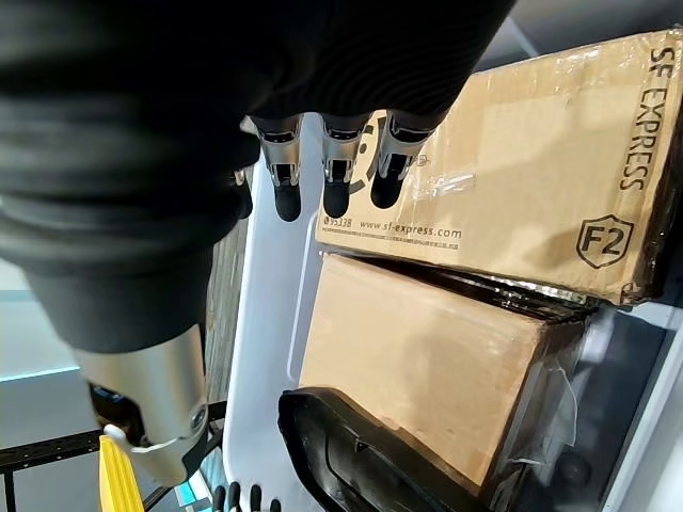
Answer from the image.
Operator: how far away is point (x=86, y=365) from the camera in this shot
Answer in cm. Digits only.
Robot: 6.3
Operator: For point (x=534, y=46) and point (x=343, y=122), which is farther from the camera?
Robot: point (x=534, y=46)
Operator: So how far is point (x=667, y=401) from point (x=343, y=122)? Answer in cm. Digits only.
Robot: 19.8
